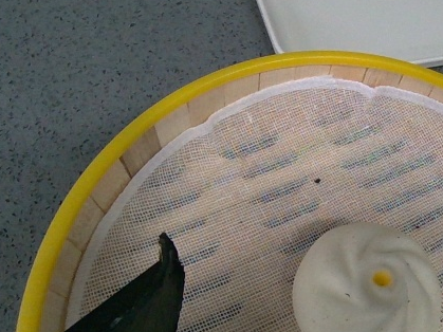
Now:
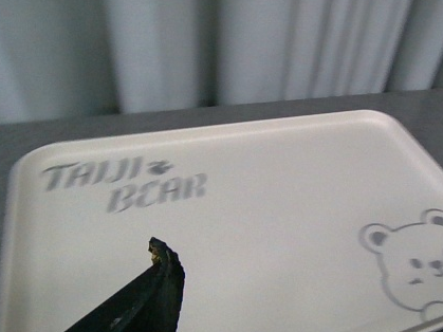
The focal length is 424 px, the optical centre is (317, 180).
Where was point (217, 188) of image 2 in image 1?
out of view
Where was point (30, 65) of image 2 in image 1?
out of view
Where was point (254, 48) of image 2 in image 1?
out of view
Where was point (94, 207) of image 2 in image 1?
out of view
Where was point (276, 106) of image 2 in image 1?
out of view
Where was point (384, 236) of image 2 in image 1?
out of view
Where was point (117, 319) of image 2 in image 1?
on the gripper
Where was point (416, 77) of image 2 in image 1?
out of view
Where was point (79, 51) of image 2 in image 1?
out of view
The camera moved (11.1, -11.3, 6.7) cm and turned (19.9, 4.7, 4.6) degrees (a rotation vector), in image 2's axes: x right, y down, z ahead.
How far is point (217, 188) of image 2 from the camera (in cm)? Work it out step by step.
Same point in image 1: out of view, so can't triangulate
Depth by eye ≈ 38.8 cm
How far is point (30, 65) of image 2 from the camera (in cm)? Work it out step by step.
Same point in image 1: out of view, so can't triangulate
Depth by eye ≈ 38.1 cm
